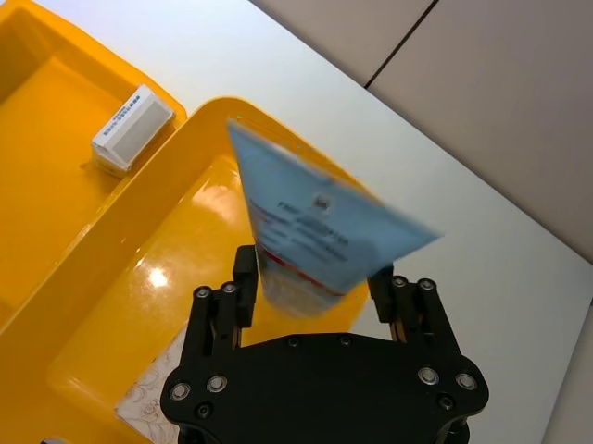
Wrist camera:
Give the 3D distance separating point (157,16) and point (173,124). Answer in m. Around 0.202 metres.
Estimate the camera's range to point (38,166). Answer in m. Around 0.351 metres.
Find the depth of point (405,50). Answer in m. Around 0.408 metres.
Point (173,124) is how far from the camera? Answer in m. Around 0.307 metres.
